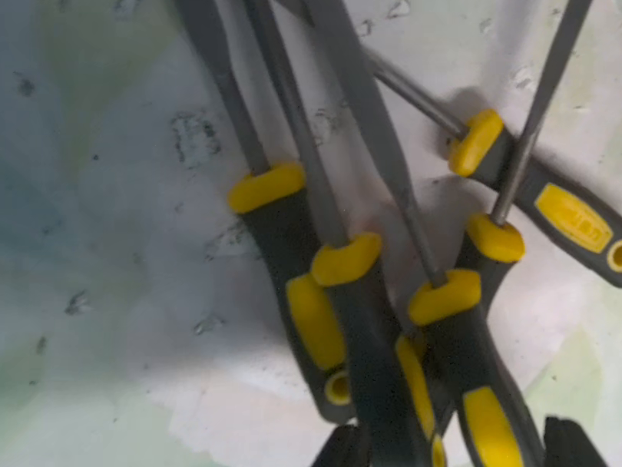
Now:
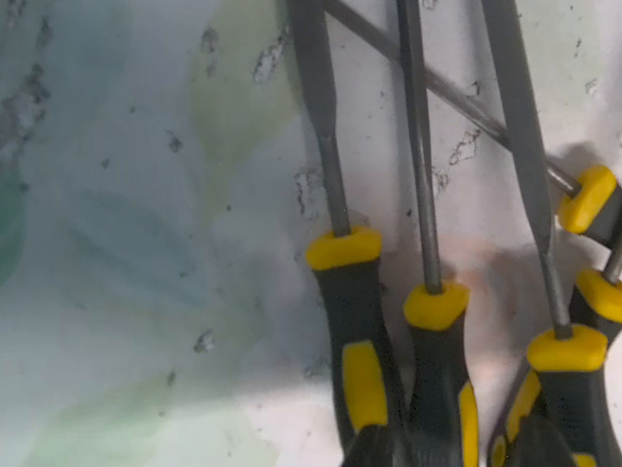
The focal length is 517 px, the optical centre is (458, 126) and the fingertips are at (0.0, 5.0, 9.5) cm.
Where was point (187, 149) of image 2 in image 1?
[41, 93]
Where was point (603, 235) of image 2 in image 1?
[490, 178]
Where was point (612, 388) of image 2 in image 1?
[514, 325]
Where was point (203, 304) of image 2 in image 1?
[74, 262]
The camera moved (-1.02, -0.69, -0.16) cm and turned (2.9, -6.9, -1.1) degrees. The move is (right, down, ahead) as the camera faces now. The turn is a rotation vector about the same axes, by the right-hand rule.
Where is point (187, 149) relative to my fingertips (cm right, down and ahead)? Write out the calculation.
Same point in image 1: (41, 93)
Lens distortion: small
Without the rotation = (41, 93) rotated by (-2.9, 6.9, 1.1) degrees = (136, 114)
Shift in x = 136 - 187 = -51 px
Pixels from centre = 136 - 458 = -322 px
Depth = (focal length × move right - pixels from centre × move ahead) / shift = (517 × (-1.02) - (-322) × (-0.16)) / (-51) = (-527.34 - 51.52) / (-51) = -578.86 / (-51) = 11.4 cm
Right of the camera = (x - centre x) × depth / focal length = (187 - 458) × 11.4 / 517 = -6.0 cm
Down from the camera = (y - centre y) × depth / focal length = (149 - 126) × 11.4 / 517 = 0.5 cm
From the fingertips = (right, down, depth) - fingertips = (-6.0, 0.5, 11.4) - (0.0, 5.0, 9.5) = (-6.0, -4.5, 1.9) cm
Would closing now pinch that exact spot? no
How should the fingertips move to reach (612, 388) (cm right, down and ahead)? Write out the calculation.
Same point in image 1: (514, 325)
Lens distortion: small
Without the rotation = (514, 325) rotated by (-2.9, 6.9, 1.1) degrees = (576, 362)
Shift in x = 576 - 612 = -36 px
Pixels from centre = 576 - 458 = 118 px
Depth = (focal length × move right - pixels from centre × move ahead) / shift = (517 × (-1.02) - 118 × (-0.16)) / (-36) = (-527.34 - (-18.88)) / (-36) = -508.46 / (-36) = 14.1 cm
Right of the camera ≈ 4.2 cm
Down from the camera ≈ 6.7 cm
From the fingertips = (right, down, depth) - fingertips = (4.2, 6.7, 14.1) - (0.0, 5.0, 9.5) = (4.2, 1.7, 4.6) cm
Would closing now pinch that exact spot? no
